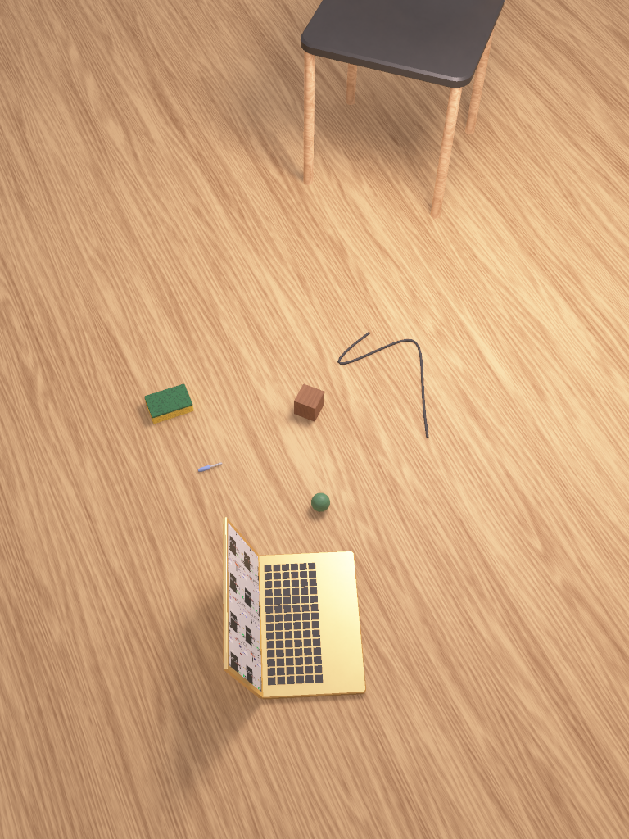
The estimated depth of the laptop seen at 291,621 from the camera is 6.5 ft.
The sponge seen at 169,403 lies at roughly 7.4 ft from the camera.
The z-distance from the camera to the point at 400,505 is 7.0 ft.
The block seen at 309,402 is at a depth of 7.3 ft.
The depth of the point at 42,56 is 9.9 ft.
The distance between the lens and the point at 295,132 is 9.3 ft.
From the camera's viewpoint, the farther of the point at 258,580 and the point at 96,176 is the point at 96,176.
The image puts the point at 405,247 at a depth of 8.5 ft.
